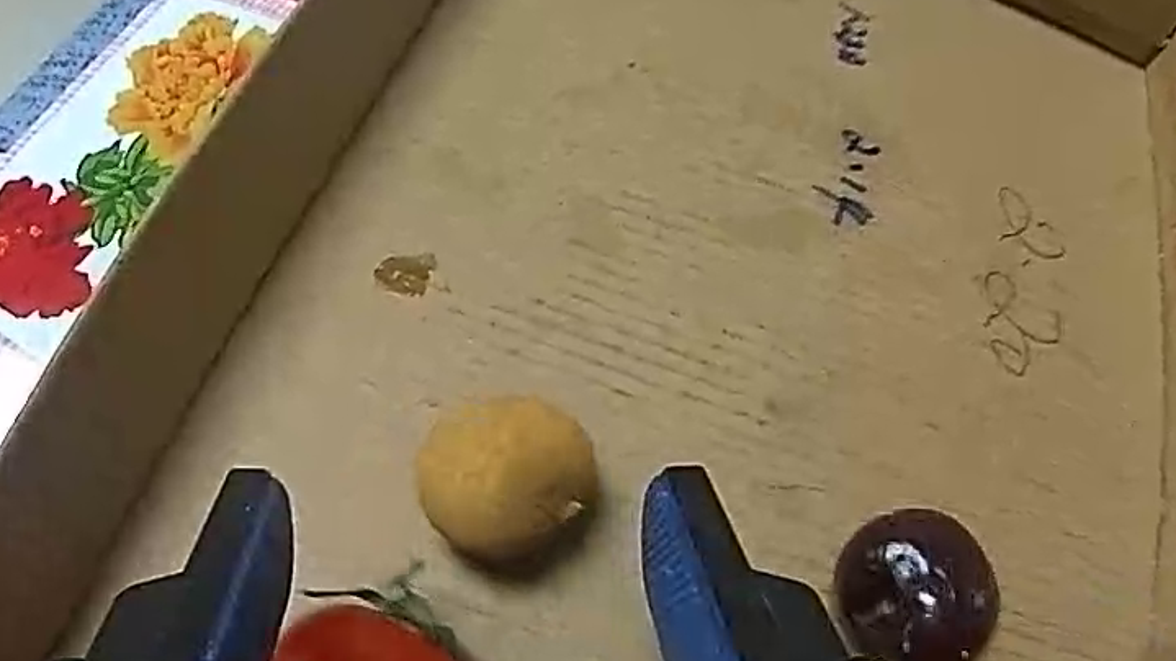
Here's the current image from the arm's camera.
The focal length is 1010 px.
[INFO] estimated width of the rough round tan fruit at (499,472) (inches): 1
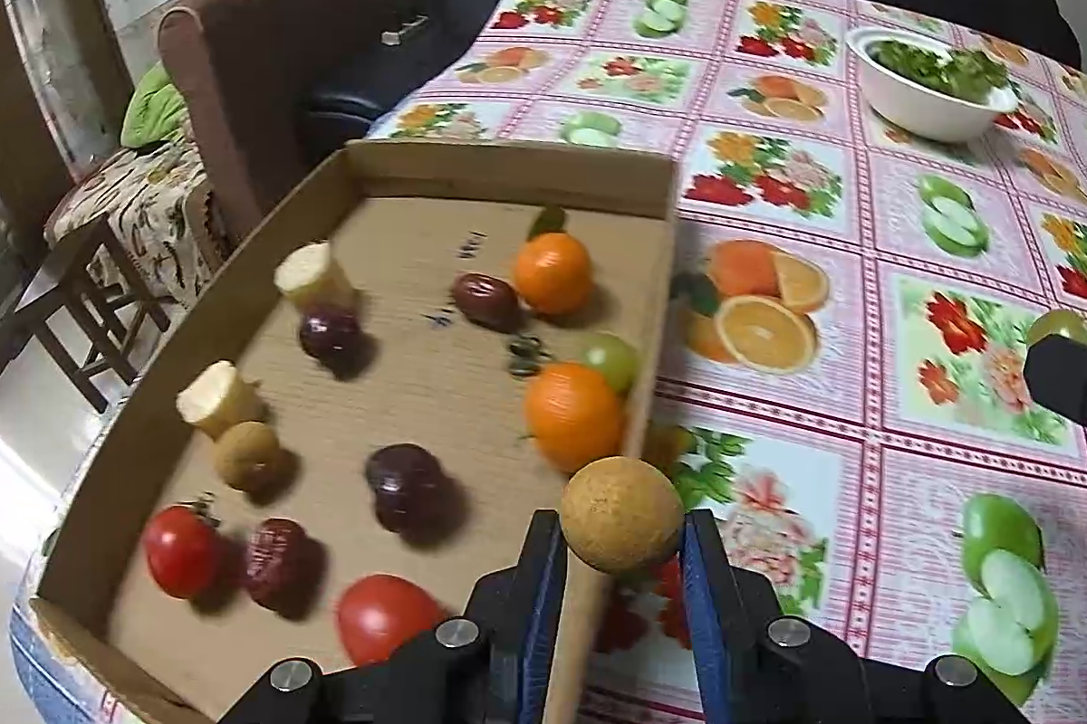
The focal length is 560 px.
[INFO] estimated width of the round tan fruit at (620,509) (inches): 1
